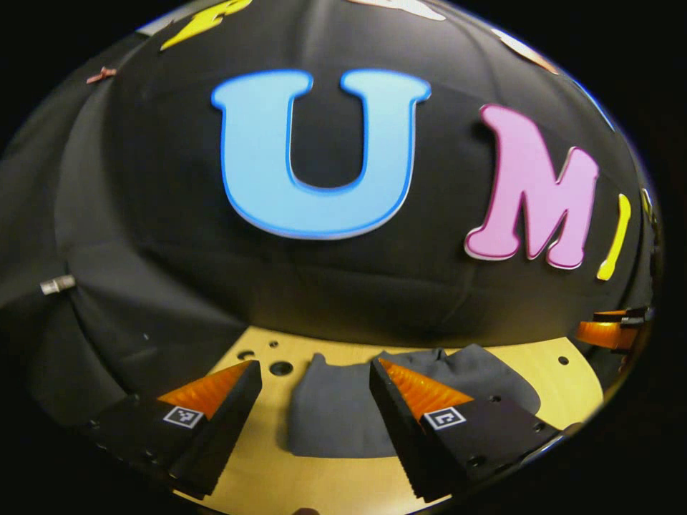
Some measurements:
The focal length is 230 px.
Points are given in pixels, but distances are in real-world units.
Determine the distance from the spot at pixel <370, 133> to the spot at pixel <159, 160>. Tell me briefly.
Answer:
My estimate is 406 mm.
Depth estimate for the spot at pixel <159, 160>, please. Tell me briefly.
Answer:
Roughly 311 mm.
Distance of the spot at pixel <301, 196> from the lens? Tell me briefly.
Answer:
It's about 333 mm away.
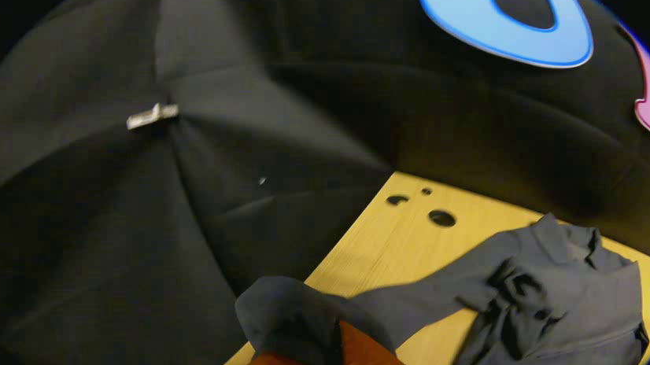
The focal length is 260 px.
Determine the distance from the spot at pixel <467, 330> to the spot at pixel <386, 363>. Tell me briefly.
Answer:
My estimate is 229 mm.
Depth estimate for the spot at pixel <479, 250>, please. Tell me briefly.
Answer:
Roughly 304 mm.
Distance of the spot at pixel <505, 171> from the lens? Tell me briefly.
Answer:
It's about 384 mm away.
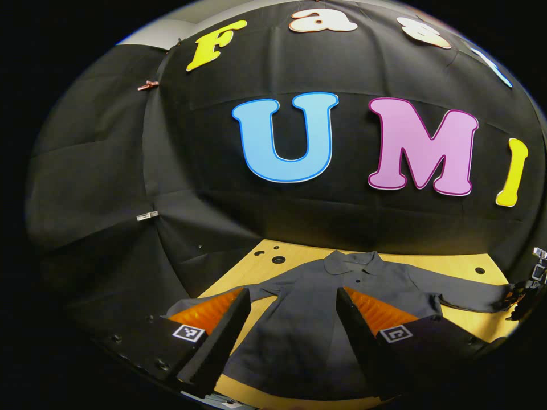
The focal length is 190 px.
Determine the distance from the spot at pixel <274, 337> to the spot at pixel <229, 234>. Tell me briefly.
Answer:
My estimate is 561 mm.
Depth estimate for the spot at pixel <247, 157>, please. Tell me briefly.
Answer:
Roughly 594 mm.
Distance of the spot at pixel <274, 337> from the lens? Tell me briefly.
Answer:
It's about 328 mm away.
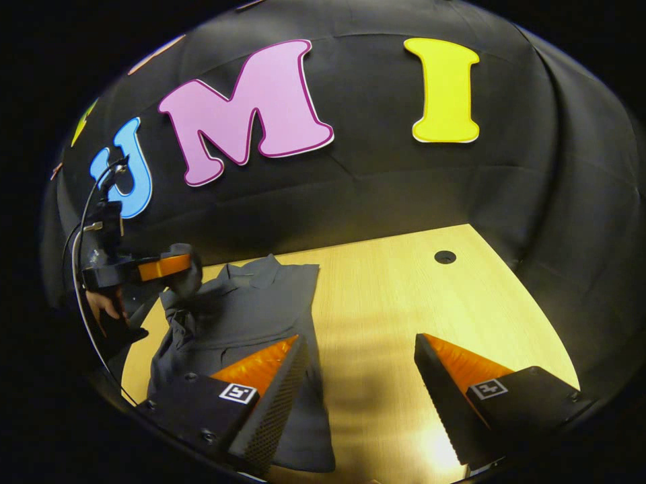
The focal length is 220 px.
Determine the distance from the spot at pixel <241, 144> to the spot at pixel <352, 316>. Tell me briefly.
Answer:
My estimate is 448 mm.
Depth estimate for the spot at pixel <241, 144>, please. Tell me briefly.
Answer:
Roughly 380 mm.
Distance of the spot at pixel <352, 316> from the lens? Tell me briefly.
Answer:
It's about 390 mm away.
